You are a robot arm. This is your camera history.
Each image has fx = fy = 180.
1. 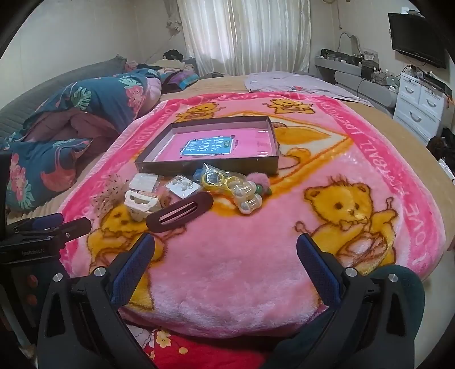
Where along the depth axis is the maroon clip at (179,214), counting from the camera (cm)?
24.4 cm
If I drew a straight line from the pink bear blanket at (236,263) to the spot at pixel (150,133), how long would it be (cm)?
55.7 cm
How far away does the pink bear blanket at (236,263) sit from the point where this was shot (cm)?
20.2 cm
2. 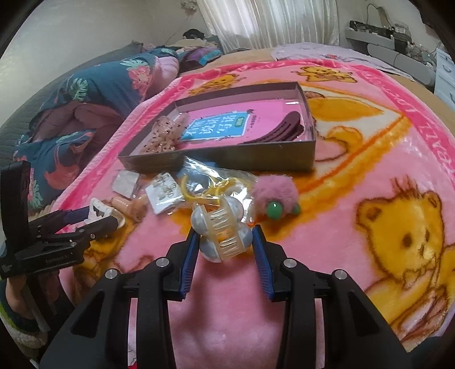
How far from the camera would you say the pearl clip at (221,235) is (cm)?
11.3 cm
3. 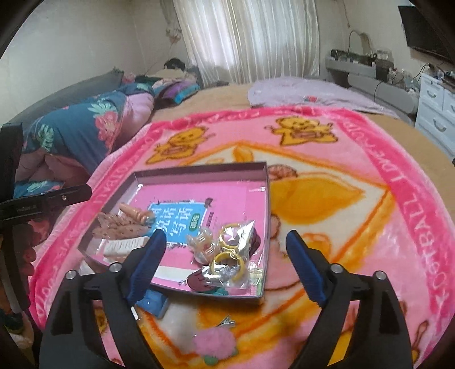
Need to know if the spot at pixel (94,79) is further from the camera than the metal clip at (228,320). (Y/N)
Y
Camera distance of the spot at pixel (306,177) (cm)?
30.0 cm
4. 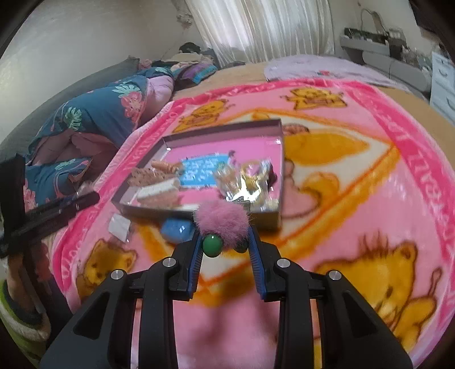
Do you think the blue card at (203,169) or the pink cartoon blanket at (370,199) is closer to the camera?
the pink cartoon blanket
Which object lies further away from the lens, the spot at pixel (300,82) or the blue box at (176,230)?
the spot at pixel (300,82)
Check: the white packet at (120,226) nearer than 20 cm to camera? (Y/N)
N
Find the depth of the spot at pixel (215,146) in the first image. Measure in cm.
41.8 cm
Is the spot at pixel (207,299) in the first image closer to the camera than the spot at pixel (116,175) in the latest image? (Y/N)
Y
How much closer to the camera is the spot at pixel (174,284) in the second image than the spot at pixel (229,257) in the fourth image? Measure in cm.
12.5 cm
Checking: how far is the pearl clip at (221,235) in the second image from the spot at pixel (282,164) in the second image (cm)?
11.0 cm
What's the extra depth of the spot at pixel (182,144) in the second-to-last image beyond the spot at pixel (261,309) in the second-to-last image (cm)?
37.2 cm
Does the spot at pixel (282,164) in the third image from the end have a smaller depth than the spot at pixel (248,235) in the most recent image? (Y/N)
N
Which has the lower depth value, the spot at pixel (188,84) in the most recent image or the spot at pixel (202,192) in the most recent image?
the spot at pixel (202,192) in the most recent image
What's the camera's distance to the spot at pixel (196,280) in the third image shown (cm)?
17.8 cm
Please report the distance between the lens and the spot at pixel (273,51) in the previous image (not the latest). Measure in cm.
191.5 cm
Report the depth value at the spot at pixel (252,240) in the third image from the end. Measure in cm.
11.4 cm
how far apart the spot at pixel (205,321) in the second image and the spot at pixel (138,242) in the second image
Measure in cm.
11.2 cm
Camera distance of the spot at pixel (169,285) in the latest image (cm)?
6.4 cm
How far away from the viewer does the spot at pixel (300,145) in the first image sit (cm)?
38.9 cm
